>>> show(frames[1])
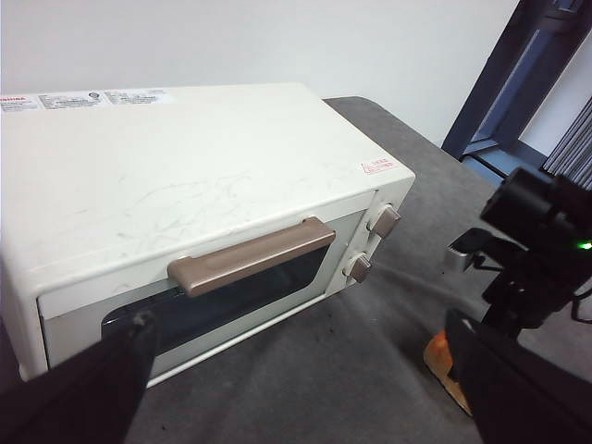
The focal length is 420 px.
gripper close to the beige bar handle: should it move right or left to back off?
right
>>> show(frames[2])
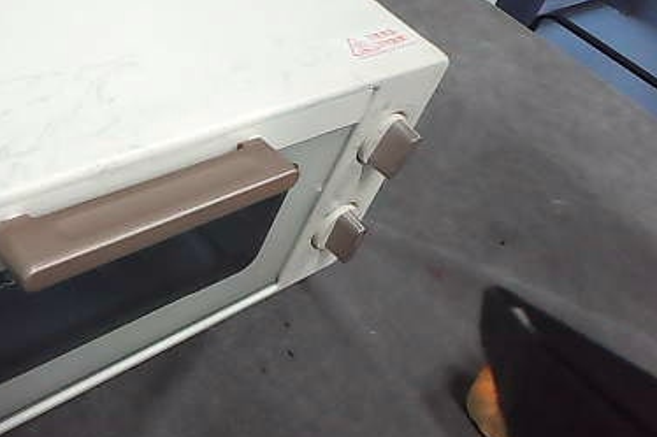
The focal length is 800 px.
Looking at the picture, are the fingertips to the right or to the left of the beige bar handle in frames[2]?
right
